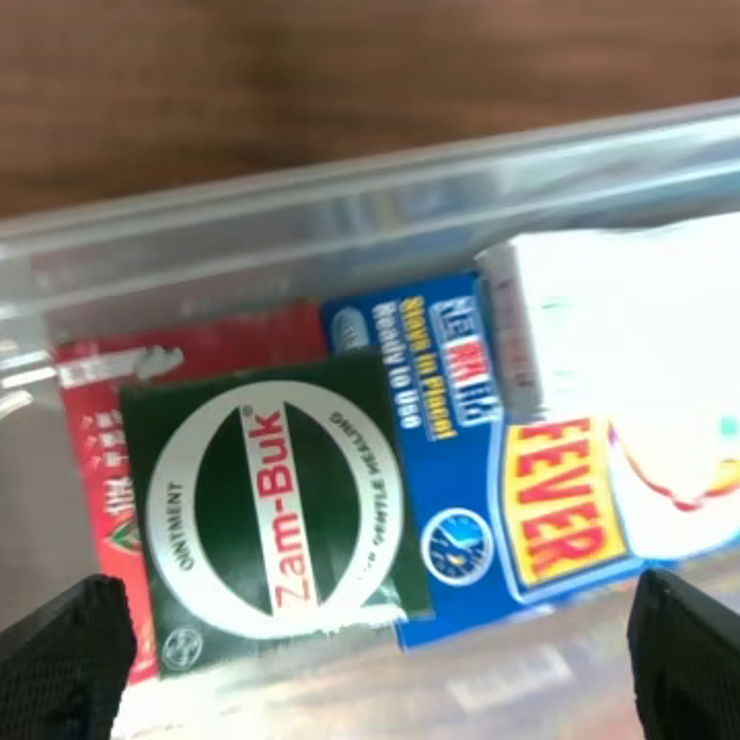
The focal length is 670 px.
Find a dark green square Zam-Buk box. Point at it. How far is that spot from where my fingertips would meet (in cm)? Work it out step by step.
Where the fingertips would meet: pixel (358, 607), depth: about 9.5 cm
Dark green square Zam-Buk box: pixel (284, 564), depth: about 14.8 cm
Forward = object depth - fingertip depth = 14.8 - 9.5 = 5.3 cm
Right of the fingertips: about -1.7 cm
Down from the fingertips: about 0.9 cm
Total distance = sqrt(forward^2 + right^2 + down^2) = sqrt(5.3^2 + (-1.7)^2 + 0.9^2) = 5.6 cm
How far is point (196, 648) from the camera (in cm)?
14.6
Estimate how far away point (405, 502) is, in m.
0.16
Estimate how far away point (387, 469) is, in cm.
15.7
